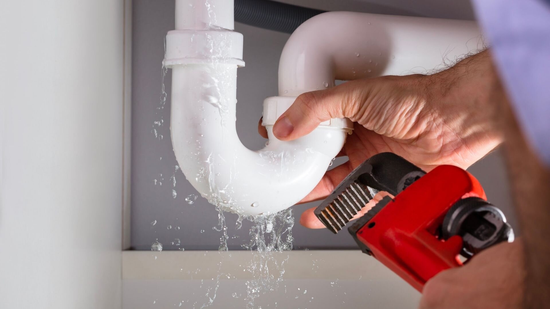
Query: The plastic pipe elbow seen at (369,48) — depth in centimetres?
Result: 43cm.
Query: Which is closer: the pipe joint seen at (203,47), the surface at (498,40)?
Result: The surface at (498,40).
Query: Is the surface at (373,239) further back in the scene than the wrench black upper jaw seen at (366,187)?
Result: No.
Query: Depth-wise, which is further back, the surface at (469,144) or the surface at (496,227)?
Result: The surface at (469,144).
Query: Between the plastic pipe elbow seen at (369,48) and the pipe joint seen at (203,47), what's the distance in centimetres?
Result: 14cm.
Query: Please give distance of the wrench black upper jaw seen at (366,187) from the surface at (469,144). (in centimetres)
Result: 12cm.
